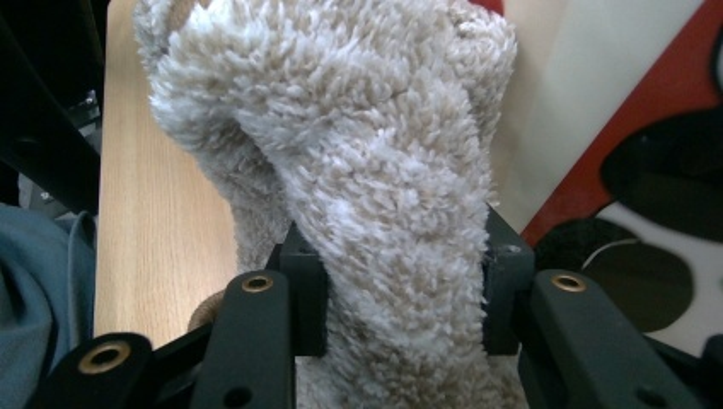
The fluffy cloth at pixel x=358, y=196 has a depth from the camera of 0.075 metres.
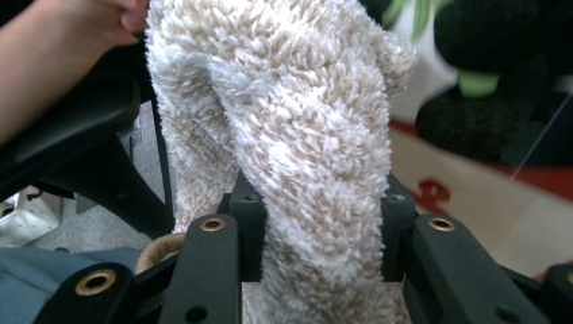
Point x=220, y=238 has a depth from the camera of 0.068 metres.
